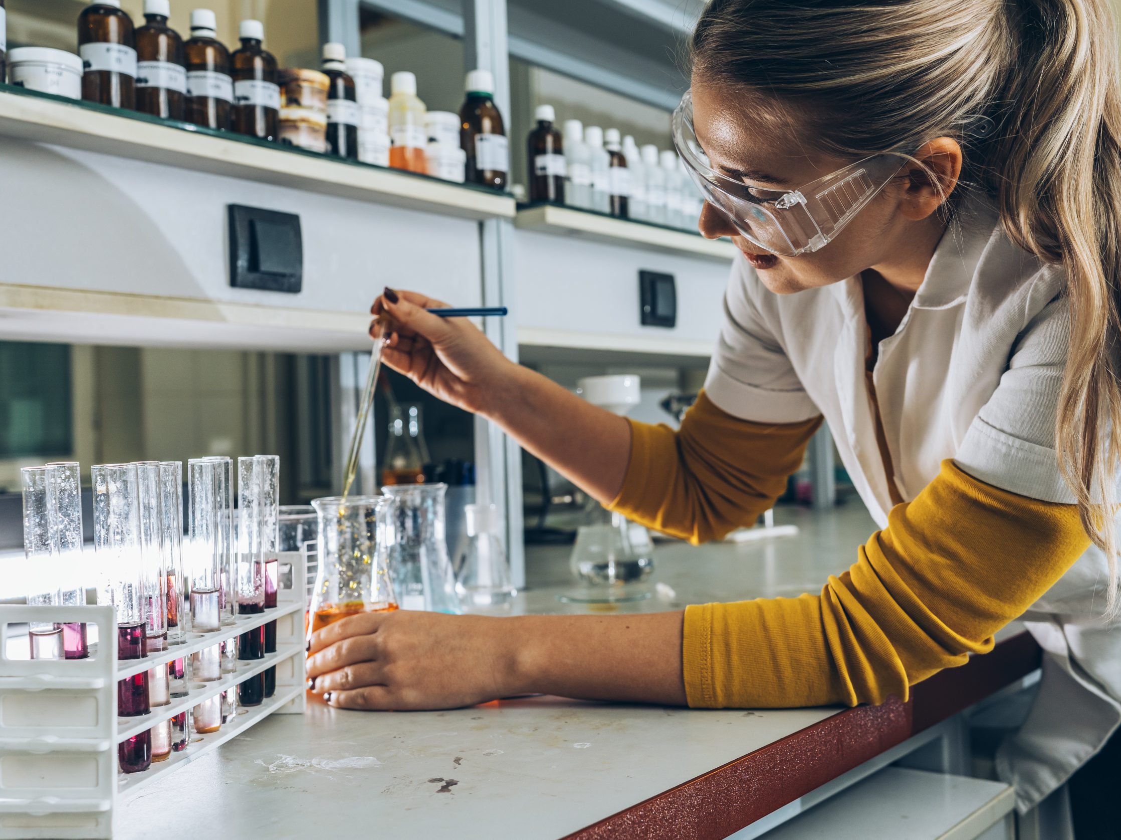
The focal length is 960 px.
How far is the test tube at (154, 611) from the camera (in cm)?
61.9
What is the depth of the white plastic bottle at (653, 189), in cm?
182.4
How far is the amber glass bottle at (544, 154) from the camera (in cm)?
156.9
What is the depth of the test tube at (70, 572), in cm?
58.5
